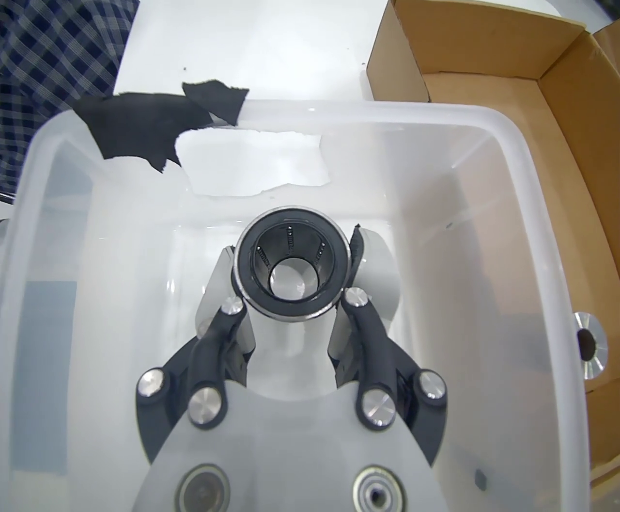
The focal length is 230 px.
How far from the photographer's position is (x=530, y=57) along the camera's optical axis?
7.96 inches

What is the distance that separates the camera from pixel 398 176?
0.129 metres

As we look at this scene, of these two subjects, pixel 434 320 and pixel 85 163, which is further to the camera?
pixel 434 320

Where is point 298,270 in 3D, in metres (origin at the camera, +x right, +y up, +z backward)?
(-0.003, -0.019, -0.169)

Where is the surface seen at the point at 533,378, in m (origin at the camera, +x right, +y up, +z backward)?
(0.091, -0.053, -0.081)

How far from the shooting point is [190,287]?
0.165 meters

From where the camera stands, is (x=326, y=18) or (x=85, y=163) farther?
(x=326, y=18)

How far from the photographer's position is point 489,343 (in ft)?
0.334

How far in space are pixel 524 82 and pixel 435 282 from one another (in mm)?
269

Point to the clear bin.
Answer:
(528, 208)

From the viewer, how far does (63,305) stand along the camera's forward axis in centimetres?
9.9

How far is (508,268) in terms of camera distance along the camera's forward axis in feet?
0.300

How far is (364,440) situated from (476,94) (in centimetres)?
29.9

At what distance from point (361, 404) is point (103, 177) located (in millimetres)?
146

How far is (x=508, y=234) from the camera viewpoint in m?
0.091

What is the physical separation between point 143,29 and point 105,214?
9.88 inches

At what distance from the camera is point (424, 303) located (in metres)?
0.150

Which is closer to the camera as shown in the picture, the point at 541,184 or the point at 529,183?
the point at 529,183
